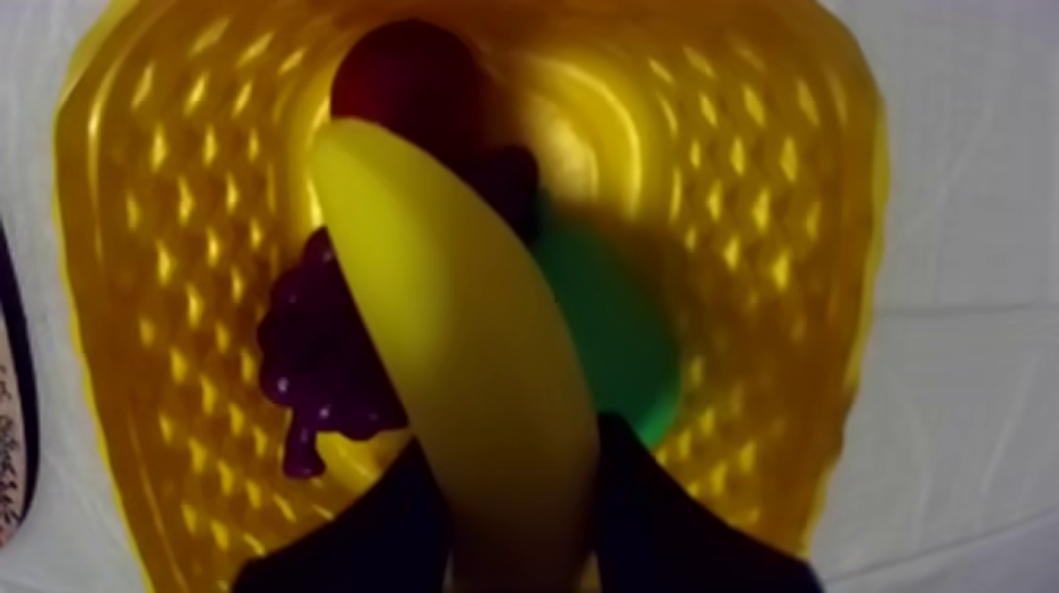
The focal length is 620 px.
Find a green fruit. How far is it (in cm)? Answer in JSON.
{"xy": [607, 331], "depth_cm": 18.4}
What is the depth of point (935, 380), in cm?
26.3
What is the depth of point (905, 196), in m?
0.23
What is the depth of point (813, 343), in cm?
14.9
